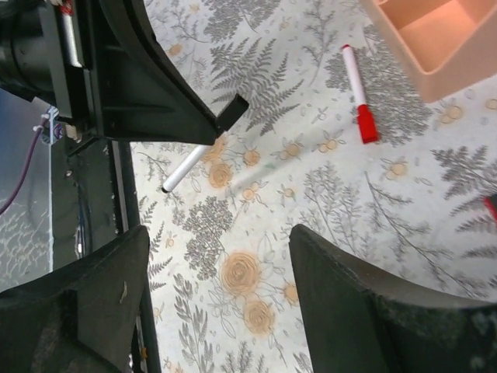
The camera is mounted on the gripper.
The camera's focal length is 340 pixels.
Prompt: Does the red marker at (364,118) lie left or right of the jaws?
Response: Right

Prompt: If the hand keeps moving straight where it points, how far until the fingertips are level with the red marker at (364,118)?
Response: Approx. 0.149 metres

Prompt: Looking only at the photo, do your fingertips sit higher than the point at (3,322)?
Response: Yes

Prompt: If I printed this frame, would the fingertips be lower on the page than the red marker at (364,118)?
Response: Yes

